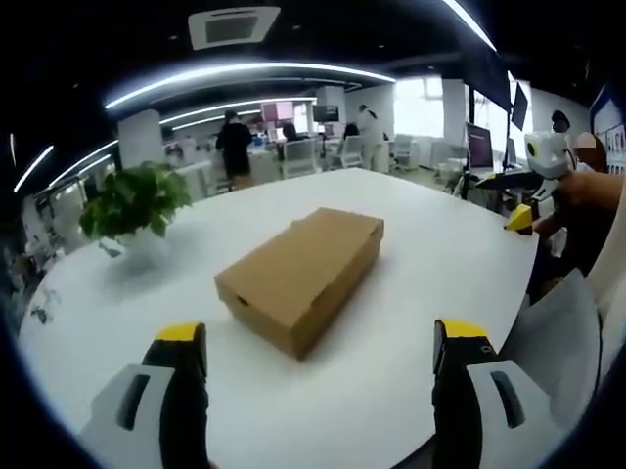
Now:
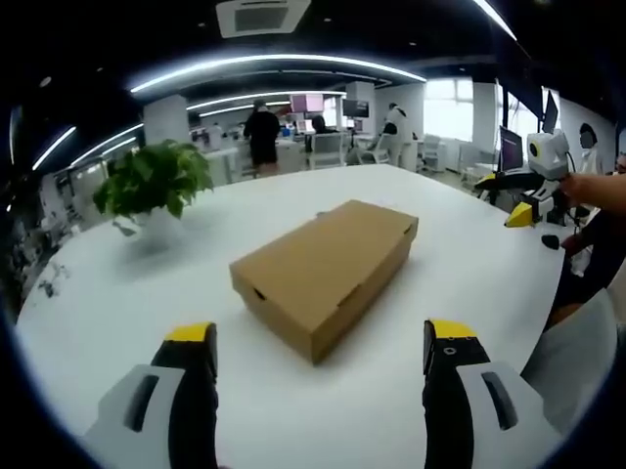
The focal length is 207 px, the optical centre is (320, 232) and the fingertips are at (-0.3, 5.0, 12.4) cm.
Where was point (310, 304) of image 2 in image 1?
[287, 305]
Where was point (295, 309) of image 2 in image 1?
[275, 310]
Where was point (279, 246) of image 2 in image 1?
[257, 256]
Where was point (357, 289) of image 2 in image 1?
[327, 290]
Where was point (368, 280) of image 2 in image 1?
[337, 281]
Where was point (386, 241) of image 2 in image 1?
[352, 244]
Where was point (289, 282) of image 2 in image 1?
[267, 288]
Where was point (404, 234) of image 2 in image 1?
[370, 237]
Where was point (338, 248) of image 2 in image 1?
[310, 254]
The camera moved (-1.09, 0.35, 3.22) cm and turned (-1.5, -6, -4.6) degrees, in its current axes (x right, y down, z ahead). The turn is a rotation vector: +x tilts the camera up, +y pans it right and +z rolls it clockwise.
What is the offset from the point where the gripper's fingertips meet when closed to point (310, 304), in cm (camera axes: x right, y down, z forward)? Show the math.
Same point in image 1: (287, 305)
Lens distortion: small
Corrected for the turn = (287, 305) rotated by (1.5, 6, 4.6) degrees = (304, 296)
Disparity in y = 296 - 304 = -8 px, too small to triangulate
Depth ≈ 20.2 cm
Right of the camera ≈ -1.0 cm
Down from the camera ≈ 7.3 cm
Offset = (right, down, depth) - fingertips = (-1.0, 7.3, 20.2) - (-0.3, 5.0, 12.4) = (-0.7, 2.3, 7.8) cm
Would closing now pinch that exact spot? no
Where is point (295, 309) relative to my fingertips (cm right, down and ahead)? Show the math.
Same point in image 1: (275, 310)
Lens distortion: small
Corrected for the turn = (275, 310) rotated by (1.5, 6, 4.6) degrees = (292, 300)
Disparity in y = 300 - 309 = -9 px, too small to triangulate
Depth ≈ 19.6 cm
Right of the camera ≈ -2.4 cm
Down from the camera ≈ 7.7 cm
Offset = (right, down, depth) - fingertips = (-2.4, 7.7, 19.6) - (-0.3, 5.0, 12.4) = (-2.1, 2.7, 7.2) cm
Would closing now pinch that exact spot? no
